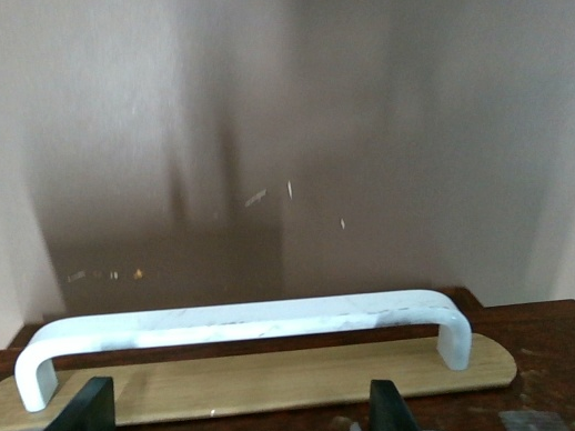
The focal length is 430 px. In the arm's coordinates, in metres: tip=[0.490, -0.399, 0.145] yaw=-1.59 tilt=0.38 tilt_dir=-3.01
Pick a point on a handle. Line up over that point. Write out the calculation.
Handle: at (244, 320)
Where the gripper would land: (241, 389)
Gap right in the picture ≈ 0.003 m
Gap up in the picture ≈ 0.021 m
Picture right, in the arm's axes = (cos(yaw), sin(yaw)) = (cos(-1.59), sin(-1.59)) = (-0.019, -1.000)
Picture up, in the arm's axes = (-sin(yaw), cos(yaw)) = (1.000, -0.019)
Move = gap right × picture right + gap up × picture up = 0.003 × (-0.019, -1.000) + 0.021 × (1.000, -0.019) = (0.021, -0.003) m
New position = tip + move = (0.490, -0.399) + (0.021, -0.003) = (0.511, -0.402) m
Distance to move = √(0.021² + (-0.003)²) = 0.021 m
Lined up before the move (within 0.02 m)? 0.021 ≥ 0.02, so no
